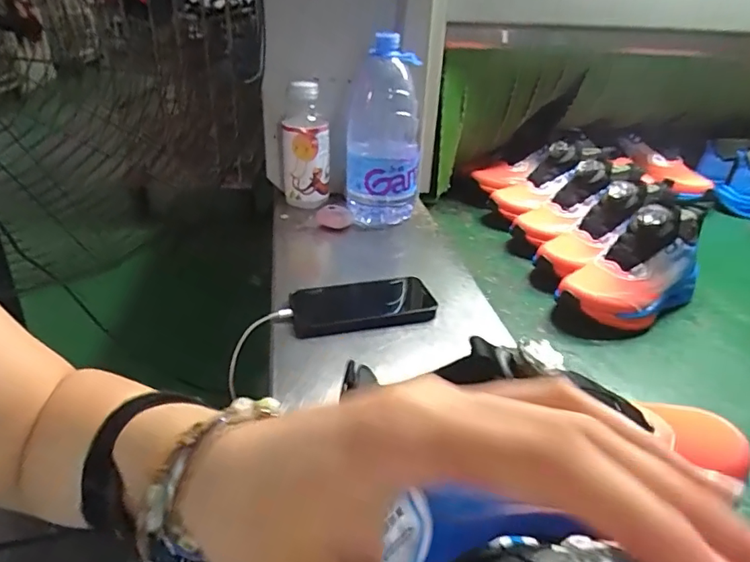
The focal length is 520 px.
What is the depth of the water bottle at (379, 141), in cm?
71.2
